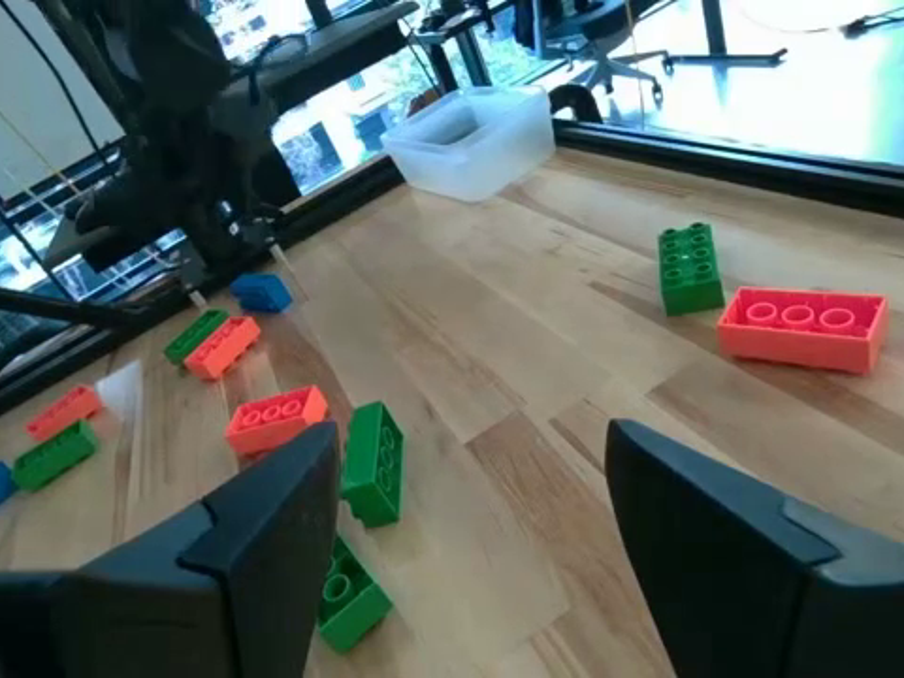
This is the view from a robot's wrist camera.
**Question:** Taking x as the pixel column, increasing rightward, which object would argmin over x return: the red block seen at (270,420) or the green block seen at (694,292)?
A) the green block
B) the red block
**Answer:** B) the red block

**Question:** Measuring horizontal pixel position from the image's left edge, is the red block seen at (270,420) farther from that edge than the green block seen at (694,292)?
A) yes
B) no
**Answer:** B) no

